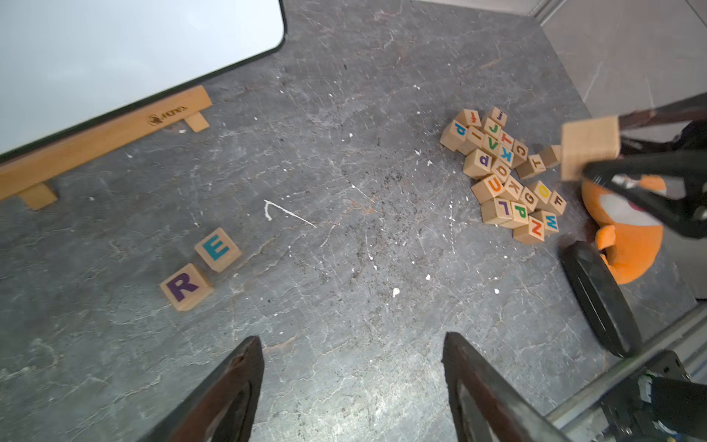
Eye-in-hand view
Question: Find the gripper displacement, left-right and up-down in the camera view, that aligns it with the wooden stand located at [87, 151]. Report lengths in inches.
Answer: left by 9.2; up by 1.3

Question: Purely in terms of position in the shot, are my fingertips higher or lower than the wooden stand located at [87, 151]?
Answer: lower

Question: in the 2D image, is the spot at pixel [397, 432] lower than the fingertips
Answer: yes

